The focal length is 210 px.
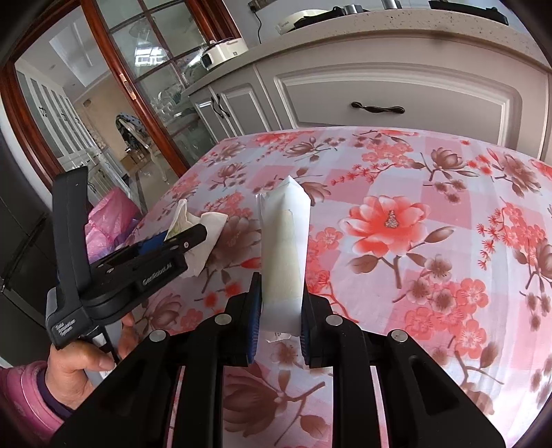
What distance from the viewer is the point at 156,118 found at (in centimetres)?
107.5

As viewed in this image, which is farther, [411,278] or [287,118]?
[287,118]

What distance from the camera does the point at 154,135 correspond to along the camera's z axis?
43.46 inches

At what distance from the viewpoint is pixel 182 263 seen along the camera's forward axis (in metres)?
0.141

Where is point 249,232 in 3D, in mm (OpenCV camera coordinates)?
(-30, 5, 230)

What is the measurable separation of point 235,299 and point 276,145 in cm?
32.0

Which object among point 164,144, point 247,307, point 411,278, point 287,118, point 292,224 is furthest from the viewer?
point 164,144

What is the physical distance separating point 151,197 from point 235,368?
265.0cm

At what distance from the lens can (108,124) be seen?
11.574 feet

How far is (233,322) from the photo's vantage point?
2.95 inches

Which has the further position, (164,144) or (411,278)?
(164,144)

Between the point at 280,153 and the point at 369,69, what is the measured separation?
0.859ft

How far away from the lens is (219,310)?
17.6 centimetres

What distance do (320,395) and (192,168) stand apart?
0.479 metres

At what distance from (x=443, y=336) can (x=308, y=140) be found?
325 millimetres

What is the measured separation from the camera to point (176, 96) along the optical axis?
3.683 feet

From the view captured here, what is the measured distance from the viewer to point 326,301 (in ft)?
0.301

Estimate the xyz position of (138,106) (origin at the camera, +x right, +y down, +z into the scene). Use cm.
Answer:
(-86.2, -74.5, 94.3)

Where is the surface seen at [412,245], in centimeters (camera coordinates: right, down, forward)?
(10.9, 1.4, 14.9)

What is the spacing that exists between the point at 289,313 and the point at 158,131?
1429 millimetres

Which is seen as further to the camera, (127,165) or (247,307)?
(127,165)

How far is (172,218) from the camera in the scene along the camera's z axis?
0.326 meters

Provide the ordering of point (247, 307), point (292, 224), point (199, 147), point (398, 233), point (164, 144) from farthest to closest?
1. point (199, 147)
2. point (164, 144)
3. point (398, 233)
4. point (292, 224)
5. point (247, 307)
